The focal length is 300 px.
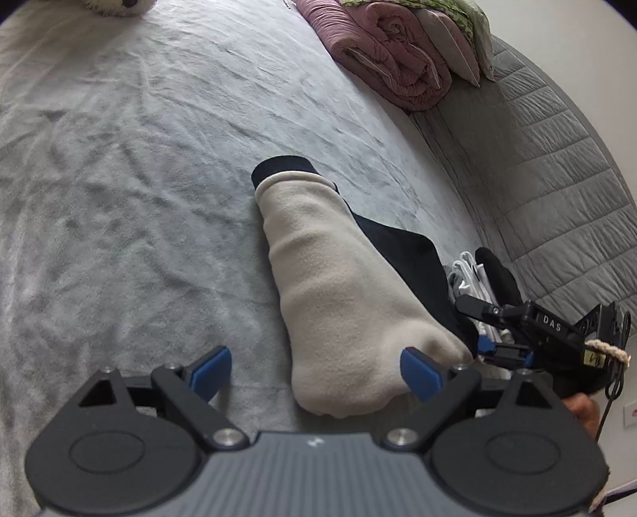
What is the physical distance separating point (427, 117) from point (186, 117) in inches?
41.85

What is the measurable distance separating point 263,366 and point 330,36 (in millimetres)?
935

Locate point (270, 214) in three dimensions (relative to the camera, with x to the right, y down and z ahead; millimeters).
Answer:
(-29, -43, 191)

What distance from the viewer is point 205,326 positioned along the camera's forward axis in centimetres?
14.4

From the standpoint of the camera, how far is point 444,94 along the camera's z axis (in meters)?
0.904

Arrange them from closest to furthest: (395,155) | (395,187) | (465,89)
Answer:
(395,187) < (395,155) < (465,89)

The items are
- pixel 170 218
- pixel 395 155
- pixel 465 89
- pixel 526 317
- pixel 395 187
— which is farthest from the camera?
pixel 465 89

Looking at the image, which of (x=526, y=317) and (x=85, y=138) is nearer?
(x=85, y=138)

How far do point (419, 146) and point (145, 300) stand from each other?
0.897 metres

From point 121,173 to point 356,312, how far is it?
6.43 inches

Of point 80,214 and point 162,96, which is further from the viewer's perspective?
point 162,96

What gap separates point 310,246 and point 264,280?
3.8 centimetres

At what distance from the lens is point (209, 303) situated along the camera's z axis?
0.494 feet

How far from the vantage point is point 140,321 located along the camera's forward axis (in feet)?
0.393

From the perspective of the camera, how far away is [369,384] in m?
0.153

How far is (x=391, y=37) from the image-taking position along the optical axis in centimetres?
68.6

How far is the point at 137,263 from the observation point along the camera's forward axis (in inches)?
5.10

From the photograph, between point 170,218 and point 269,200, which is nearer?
point 170,218

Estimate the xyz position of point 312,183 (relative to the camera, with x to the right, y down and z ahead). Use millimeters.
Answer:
(-1, -67, 199)

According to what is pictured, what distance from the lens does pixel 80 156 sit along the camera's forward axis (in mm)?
123

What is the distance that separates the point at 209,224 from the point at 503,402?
17.7 cm

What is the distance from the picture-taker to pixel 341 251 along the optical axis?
0.179 metres

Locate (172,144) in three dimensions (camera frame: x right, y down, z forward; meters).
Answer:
(-0.102, -0.097, 0.180)
